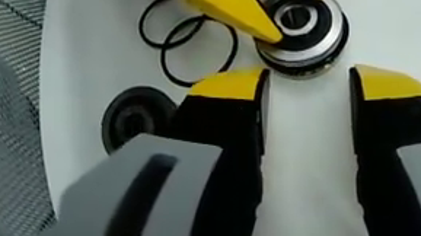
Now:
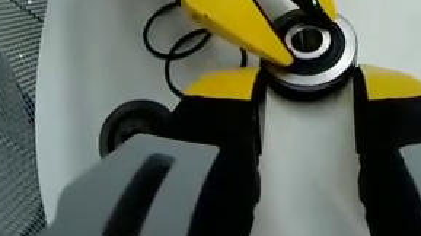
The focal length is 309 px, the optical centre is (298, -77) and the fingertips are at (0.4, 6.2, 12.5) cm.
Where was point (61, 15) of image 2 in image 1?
[61, 10]
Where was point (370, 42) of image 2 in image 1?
[366, 38]
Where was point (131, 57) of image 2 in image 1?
[128, 48]
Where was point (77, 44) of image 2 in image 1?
[78, 38]
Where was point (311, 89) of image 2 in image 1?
[300, 64]
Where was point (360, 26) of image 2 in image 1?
[351, 15]
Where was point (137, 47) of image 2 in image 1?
[134, 39]
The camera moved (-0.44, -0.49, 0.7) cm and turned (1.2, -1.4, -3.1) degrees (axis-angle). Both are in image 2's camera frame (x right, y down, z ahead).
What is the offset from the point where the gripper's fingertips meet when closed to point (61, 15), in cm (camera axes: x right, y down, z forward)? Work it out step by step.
Same point in image 1: (61, 10)
Lens distortion: significant, but it mostly cancels in the depth
With the camera's turn undone = (61, 10) rotated by (-1.2, 1.4, 3.1) degrees = (67, 3)
Shift in y = 3 - 15 = -12 px
Pixels from centre = 3 - (-77) = 80 px
Depth = (focal length * move down - pixels from centre * move ahead) / shift = (309 * (-0.49) - 80 * 0.7) / (-12) = (-151.41 - 56) / (-12) = -207.41 / (-12) = 17.3 cm
Right of the camera ~ -17.7 cm
Down from the camera ~ 6.8 cm
From the fingertips = (right, down, depth) - fingertips = (-17.7, 6.8, 17.3) - (0.4, 6.2, 12.5) = (-18.1, 0.6, 4.8) cm
Would closing now pinch that exact spot? no
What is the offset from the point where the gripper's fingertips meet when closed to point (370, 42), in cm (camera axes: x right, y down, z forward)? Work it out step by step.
Same point in image 1: (366, 38)
Lens distortion: too large to triangulate
Depth ~ 13.8 cm
Right of the camera ~ 3.5 cm
Down from the camera ~ 5.8 cm
From the fingertips = (right, down, depth) - fingertips = (3.5, 5.8, 13.8) - (0.4, 6.2, 12.5) = (3.1, -0.4, 1.3) cm
Would closing now pinch that exact spot? maybe
